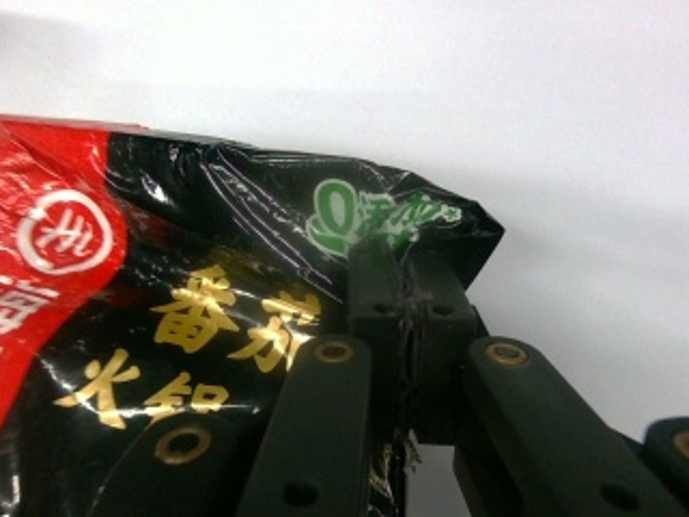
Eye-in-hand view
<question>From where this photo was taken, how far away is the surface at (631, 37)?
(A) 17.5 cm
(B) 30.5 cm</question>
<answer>(A)</answer>
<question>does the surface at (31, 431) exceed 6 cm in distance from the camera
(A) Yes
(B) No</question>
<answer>(A)</answer>
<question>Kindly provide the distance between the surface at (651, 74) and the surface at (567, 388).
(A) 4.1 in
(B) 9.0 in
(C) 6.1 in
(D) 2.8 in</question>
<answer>(C)</answer>
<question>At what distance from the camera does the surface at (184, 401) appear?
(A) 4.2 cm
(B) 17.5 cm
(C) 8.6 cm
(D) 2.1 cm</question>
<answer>(C)</answer>
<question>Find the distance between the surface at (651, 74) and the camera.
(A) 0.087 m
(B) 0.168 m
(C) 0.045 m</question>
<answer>(B)</answer>
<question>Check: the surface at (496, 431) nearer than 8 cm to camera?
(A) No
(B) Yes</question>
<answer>(B)</answer>
